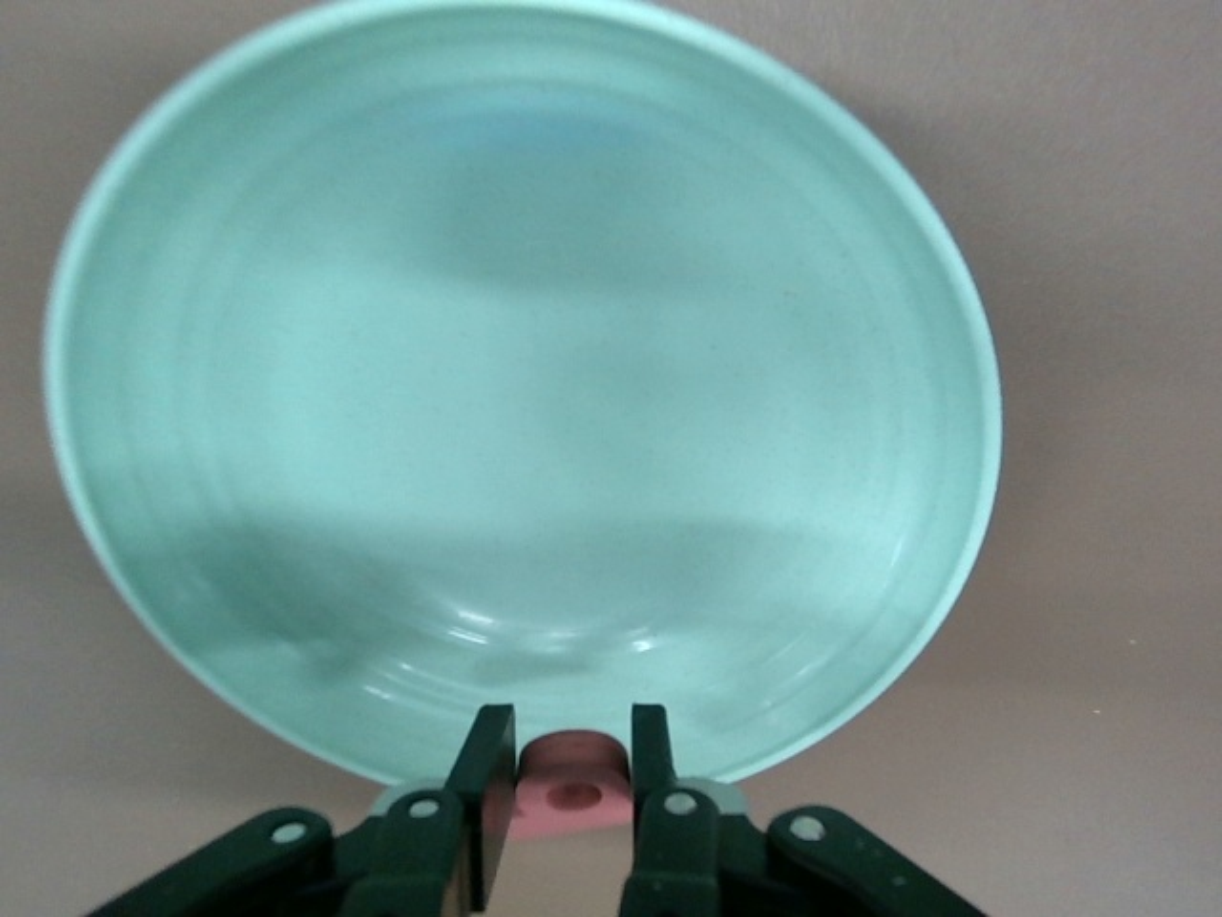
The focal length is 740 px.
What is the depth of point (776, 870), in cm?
10.6
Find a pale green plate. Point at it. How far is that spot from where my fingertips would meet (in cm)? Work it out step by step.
Where the fingertips would meet: pixel (570, 746), depth ≈ 16.4 cm
Pale green plate: pixel (516, 352), depth ≈ 16.7 cm
Forward = object depth − fingertip depth = 16.7 − 16.4 = 0.3 cm
Right of the fingertips ≈ -1.2 cm
Down from the fingertips ≈ -8.8 cm
Distance = √(forward² + right² + down²) = √(0.3² + (-1.2)² + (-8.8)²) = 8.9 cm
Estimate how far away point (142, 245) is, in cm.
13.9
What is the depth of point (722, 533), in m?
0.189
